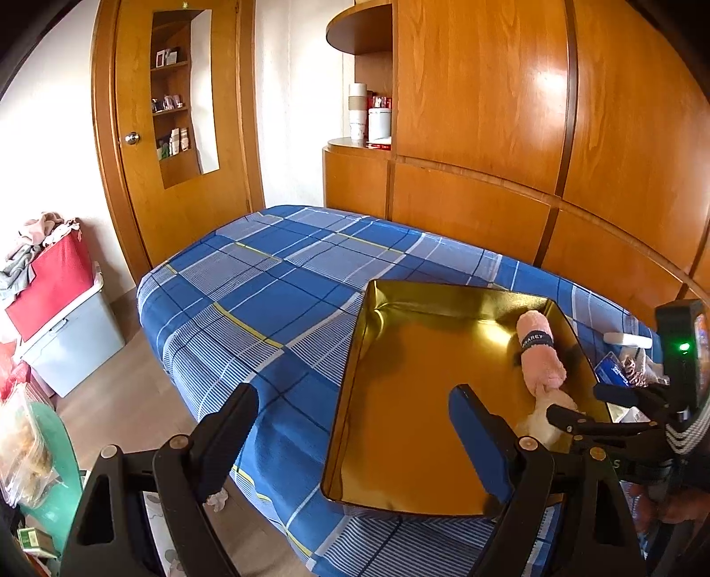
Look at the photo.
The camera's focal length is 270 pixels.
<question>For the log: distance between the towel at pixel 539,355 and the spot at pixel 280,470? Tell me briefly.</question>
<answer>approx 29.1 cm</answer>
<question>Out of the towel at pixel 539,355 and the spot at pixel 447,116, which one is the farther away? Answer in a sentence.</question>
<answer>The spot at pixel 447,116 is the more distant one.</answer>
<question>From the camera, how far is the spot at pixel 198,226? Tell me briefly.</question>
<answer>About 141.4 cm from the camera.</answer>
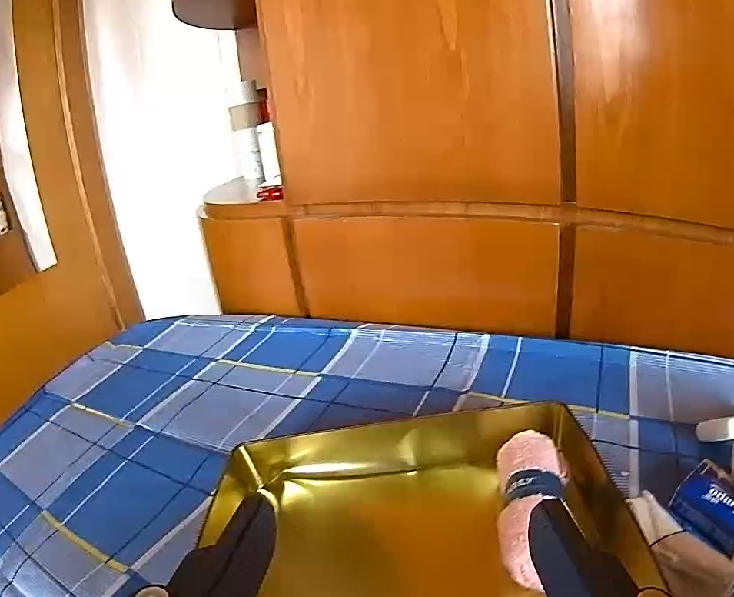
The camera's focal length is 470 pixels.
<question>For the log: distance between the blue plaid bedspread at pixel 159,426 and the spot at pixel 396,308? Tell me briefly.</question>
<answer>approx 34.3 cm</answer>
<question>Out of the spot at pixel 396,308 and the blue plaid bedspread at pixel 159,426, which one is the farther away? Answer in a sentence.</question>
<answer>The spot at pixel 396,308 is the more distant one.</answer>
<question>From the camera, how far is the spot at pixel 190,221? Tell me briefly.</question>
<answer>About 150.1 cm from the camera.</answer>
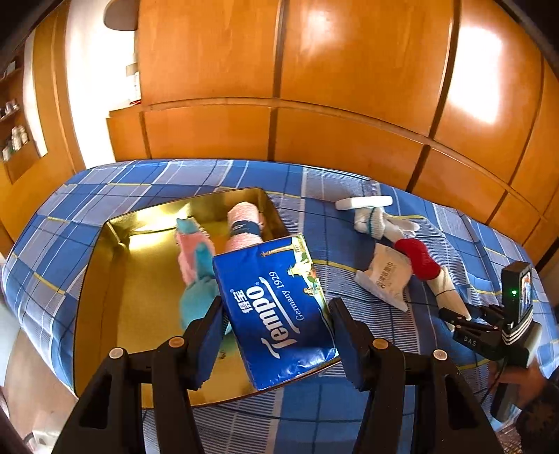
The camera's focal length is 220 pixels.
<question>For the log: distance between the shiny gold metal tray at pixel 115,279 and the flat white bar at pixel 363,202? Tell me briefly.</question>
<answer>approx 41.0 cm</answer>
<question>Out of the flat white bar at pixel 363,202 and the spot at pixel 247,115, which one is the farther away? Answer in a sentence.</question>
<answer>The spot at pixel 247,115 is the more distant one.</answer>
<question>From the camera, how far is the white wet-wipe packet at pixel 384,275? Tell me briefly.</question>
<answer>About 26.5 cm from the camera.</answer>
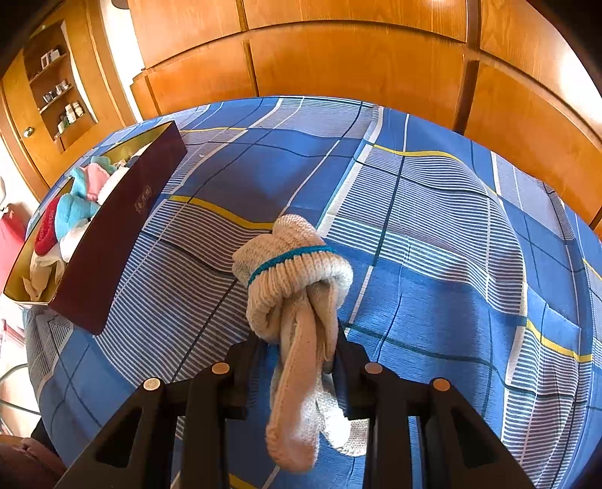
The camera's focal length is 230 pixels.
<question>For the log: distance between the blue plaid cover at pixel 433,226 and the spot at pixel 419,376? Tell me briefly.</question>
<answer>approx 11.5 cm</answer>
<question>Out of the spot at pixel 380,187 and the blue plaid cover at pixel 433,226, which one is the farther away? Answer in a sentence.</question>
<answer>The spot at pixel 380,187 is the more distant one.</answer>
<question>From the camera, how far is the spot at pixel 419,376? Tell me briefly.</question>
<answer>About 10.2 cm from the camera.</answer>
